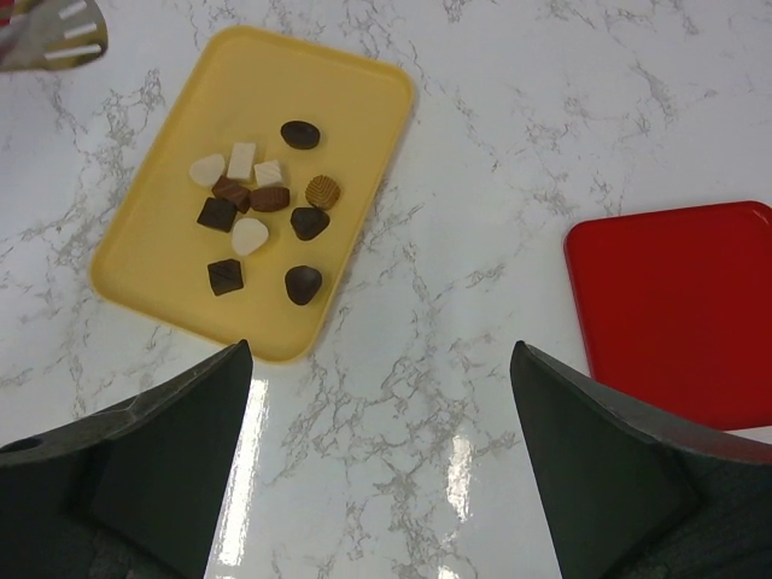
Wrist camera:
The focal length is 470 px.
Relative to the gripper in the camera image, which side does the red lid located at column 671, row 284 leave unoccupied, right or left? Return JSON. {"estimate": "left"}
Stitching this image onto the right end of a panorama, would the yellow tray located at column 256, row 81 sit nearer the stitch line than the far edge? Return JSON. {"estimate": "yes"}
